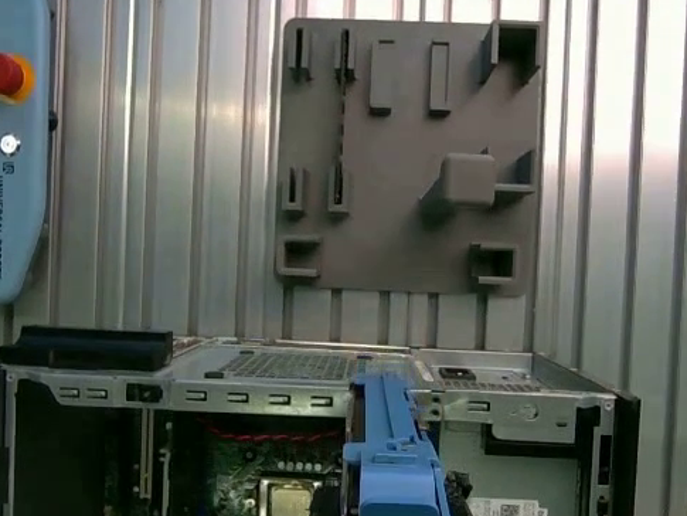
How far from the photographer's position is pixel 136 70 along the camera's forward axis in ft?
1.549

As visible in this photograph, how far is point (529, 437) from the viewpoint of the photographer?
285 mm

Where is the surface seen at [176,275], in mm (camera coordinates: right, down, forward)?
(-138, 15, 464)

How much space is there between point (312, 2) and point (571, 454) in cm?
38.8

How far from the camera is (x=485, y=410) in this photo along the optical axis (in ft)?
0.940

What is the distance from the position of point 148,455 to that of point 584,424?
0.326 meters

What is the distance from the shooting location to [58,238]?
18.51 inches

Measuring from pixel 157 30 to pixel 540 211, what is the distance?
1.142 feet

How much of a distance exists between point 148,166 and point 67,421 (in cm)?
21.0

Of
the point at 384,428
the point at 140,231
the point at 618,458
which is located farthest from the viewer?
the point at 140,231

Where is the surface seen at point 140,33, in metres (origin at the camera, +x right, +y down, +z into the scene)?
(-0.167, -0.185, 0.473)

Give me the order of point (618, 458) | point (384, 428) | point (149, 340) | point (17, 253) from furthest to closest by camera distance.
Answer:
point (17, 253) → point (149, 340) → point (618, 458) → point (384, 428)

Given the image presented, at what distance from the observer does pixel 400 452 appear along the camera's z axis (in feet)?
0.499

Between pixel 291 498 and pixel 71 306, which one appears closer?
pixel 291 498

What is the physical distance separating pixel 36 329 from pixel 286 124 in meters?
0.239

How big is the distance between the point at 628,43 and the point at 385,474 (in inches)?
17.85

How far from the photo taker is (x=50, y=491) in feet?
1.147

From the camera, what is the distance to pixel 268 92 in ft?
1.530

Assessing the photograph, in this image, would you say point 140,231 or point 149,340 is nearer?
point 149,340

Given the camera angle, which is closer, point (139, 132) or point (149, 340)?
point (149, 340)

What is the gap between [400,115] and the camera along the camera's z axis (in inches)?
17.81

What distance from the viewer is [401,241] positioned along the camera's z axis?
45.3 cm

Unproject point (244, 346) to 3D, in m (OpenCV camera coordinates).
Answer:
(-0.072, 0.065, 0.409)
